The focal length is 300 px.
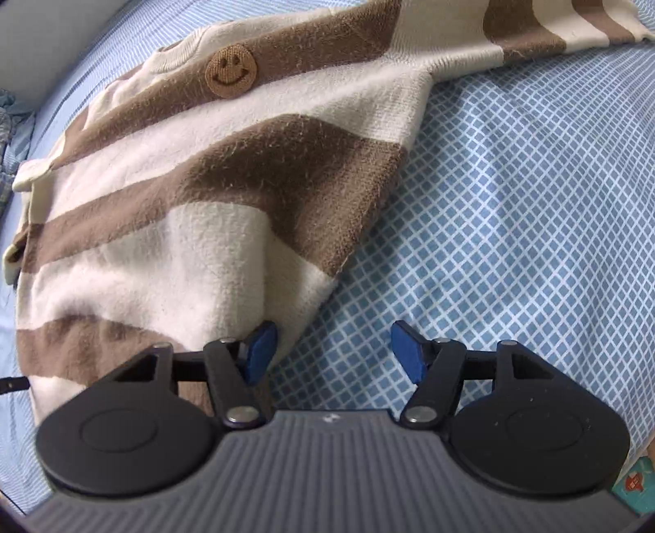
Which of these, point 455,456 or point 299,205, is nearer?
point 455,456

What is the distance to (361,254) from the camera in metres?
0.156

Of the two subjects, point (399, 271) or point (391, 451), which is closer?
point (391, 451)

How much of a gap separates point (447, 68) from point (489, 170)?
3.13 inches

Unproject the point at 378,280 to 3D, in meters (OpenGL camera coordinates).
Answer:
(0.026, -0.007, -0.151)

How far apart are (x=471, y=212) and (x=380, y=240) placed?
5.0 centimetres

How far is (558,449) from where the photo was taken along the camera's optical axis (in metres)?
0.039

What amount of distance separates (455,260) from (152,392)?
13.7 centimetres

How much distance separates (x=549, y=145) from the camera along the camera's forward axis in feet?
0.455

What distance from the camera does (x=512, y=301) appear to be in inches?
5.22

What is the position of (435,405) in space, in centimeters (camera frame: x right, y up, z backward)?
(2.5, -3.2, -6.2)

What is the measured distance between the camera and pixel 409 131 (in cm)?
15.3

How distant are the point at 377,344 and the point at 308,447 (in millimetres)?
98

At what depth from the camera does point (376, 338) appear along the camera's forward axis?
146 mm

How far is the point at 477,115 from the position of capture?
0.153 metres

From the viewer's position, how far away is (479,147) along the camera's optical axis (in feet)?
0.489

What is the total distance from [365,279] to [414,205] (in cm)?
4.6

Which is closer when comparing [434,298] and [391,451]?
[391,451]

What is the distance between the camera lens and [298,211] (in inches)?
6.24

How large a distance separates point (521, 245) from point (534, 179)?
4.1 centimetres

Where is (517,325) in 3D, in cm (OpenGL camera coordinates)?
(9.3, -2.9, -12.9)
